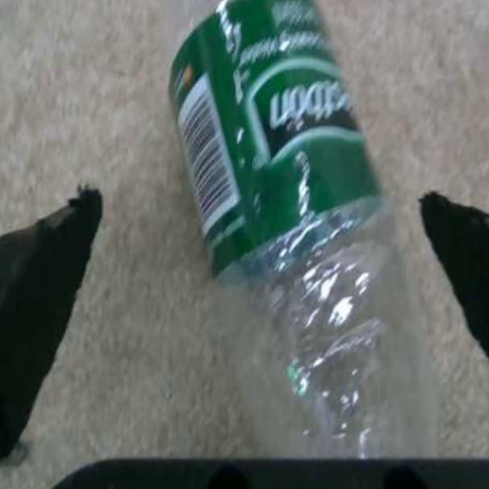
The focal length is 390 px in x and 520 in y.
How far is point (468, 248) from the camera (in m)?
0.104
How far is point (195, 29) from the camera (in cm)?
11.8
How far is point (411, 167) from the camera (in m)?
0.185
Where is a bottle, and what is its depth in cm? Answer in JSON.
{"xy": [319, 325], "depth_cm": 10.6}
